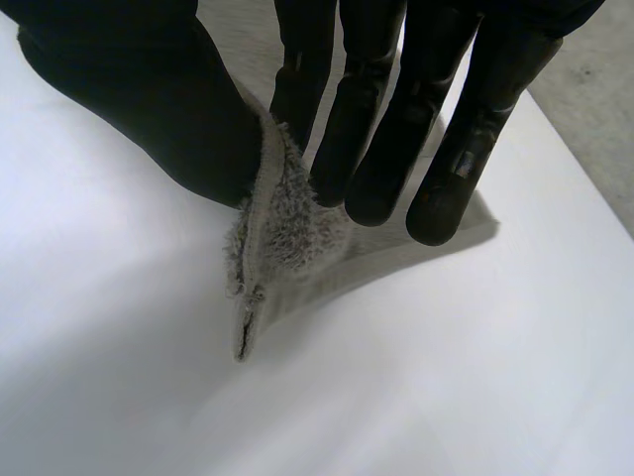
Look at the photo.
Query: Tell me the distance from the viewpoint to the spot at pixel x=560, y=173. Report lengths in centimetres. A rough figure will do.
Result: 58 cm from the camera.
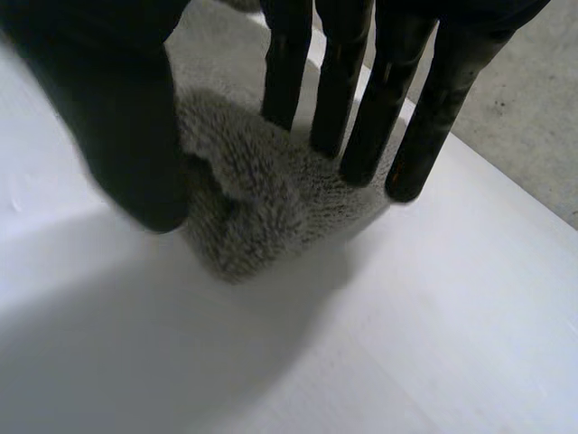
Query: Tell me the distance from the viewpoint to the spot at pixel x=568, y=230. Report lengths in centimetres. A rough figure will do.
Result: 51 cm from the camera.
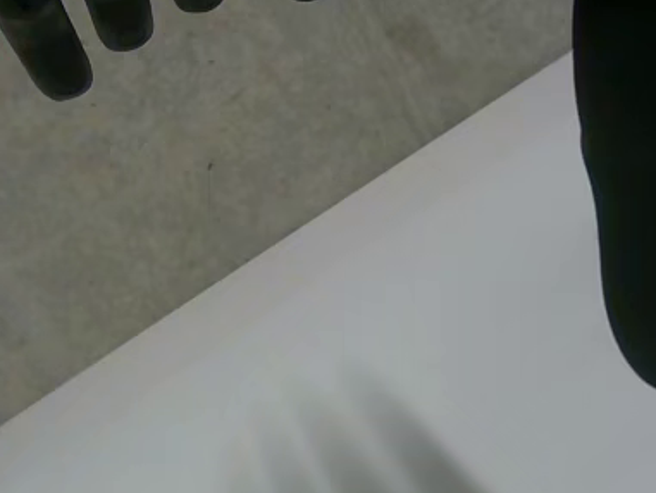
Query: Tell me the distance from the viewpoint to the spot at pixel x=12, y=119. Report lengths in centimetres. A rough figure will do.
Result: 60 cm from the camera.
